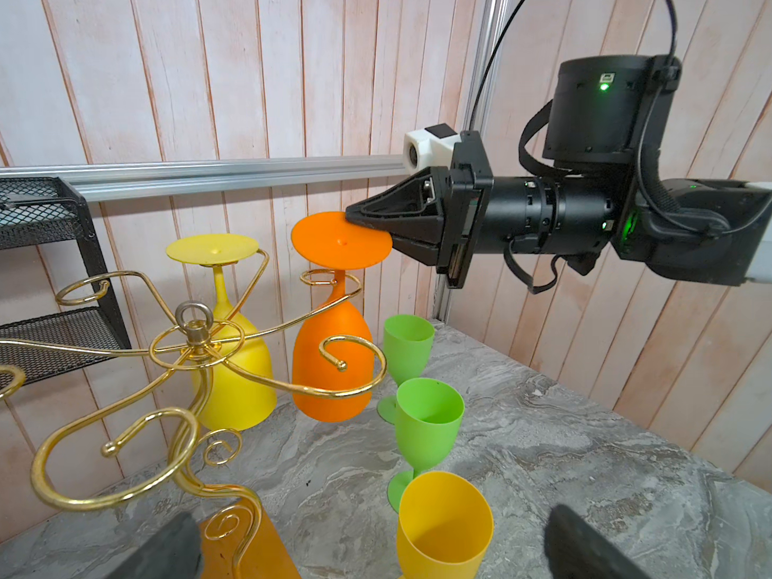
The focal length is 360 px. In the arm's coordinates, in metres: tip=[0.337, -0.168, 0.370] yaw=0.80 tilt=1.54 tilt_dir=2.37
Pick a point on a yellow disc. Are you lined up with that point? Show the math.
Yellow disc: at (203, 250)
Going straight down, the gripper lands: below the image
Offset right in the image ≈ -0.140 m
Offset up in the image ≈ 0.225 m
Image right, in the arm's axes = (cos(yaw), sin(yaw)) = (cos(0.80), sin(0.80)) = (0.697, 0.717)
Image up, in the arm's axes = (-sin(yaw), cos(yaw)) = (-0.717, 0.697)
Move = offset right × image right + offset up × image up = -0.140 × (0.697, 0.717) + 0.225 × (-0.717, 0.697) = (-0.259, 0.056) m
Goal = tip + move = (0.337, -0.168) + (-0.259, 0.056) = (0.078, -0.112) m
Length of the move = √((-0.259)² + 0.056²) = 0.265 m
Lined up (within 0.02 m)? 0.265 ≥ 0.02, so no
